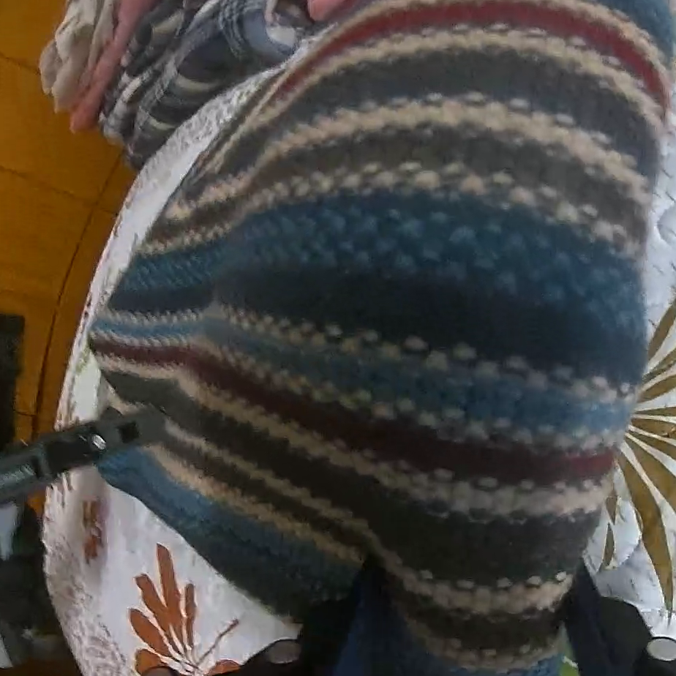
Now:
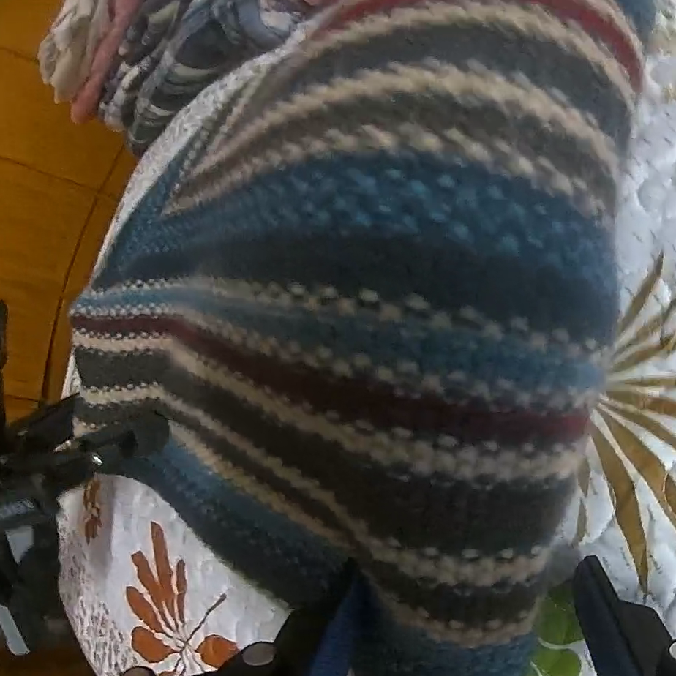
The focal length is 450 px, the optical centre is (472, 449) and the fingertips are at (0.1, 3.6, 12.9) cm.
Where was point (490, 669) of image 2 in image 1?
out of view
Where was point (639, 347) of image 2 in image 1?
[663, 376]
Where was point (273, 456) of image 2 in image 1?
[298, 487]
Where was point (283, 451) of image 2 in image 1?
[311, 484]
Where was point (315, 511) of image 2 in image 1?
[346, 539]
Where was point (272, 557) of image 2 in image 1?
[291, 582]
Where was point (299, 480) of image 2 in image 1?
[329, 510]
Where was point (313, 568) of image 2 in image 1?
[338, 593]
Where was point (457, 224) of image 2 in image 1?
[504, 272]
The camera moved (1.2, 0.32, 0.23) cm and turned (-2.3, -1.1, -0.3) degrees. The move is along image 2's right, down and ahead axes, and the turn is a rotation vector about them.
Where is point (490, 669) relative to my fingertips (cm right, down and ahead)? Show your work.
In image 1: out of view, so can't triangulate
Estimated depth ≈ 11.1 cm
Right of the camera ≈ 0.5 cm
Down from the camera ≈ 5.9 cm
Offset = (right, down, depth) − fingertips = (0.5, 5.9, 11.1) − (0.1, 3.6, 12.9) = (0.4, 2.3, -1.8) cm
Would the fingertips close on that exact spot? maybe
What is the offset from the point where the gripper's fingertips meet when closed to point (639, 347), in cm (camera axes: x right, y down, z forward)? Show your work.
In image 1: (663, 376)
Lens distortion: too large to triangulate
Estimated depth ≈ 12.3 cm
Right of the camera ≈ 4.9 cm
Down from the camera ≈ -3.0 cm
Offset = (right, down, depth) − fingertips = (4.9, -3.0, 12.3) − (0.1, 3.6, 12.9) = (4.8, -6.6, -0.6) cm
Would the fingertips close on that exact spot? no
